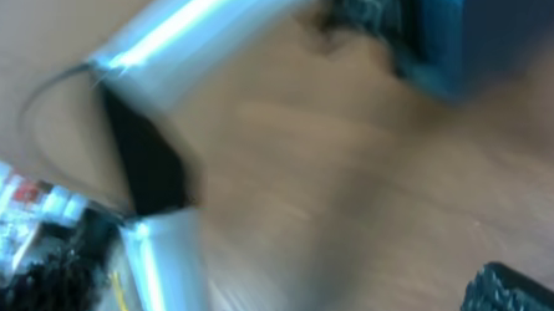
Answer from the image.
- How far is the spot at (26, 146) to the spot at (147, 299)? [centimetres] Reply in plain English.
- Straight-line distance, the spot at (26, 146) to the spot at (147, 299): 59.9 centimeters.
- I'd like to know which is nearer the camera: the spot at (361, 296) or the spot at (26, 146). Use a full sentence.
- Depth-wise, of the spot at (361, 296) and the spot at (26, 146), the nearer is the spot at (361, 296).
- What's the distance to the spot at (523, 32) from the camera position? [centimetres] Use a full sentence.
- The spot at (523, 32) has a depth from the camera of 27.2 centimeters.
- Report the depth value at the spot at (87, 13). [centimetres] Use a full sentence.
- The spot at (87, 13) has a depth from the camera of 80.1 centimeters.
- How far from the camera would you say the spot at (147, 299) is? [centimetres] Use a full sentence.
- In this image, the depth of the spot at (147, 299) is roughly 37.6 centimeters.
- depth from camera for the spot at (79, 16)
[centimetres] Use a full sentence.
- Along the camera's viewing axis, the spot at (79, 16) is 79.5 centimeters out.
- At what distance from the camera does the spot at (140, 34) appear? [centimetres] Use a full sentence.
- From the look of it, the spot at (140, 34) is 30.8 centimeters from the camera.
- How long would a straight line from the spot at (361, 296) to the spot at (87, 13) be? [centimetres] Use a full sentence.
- From the spot at (361, 296) to the spot at (87, 13) it is 73.3 centimeters.
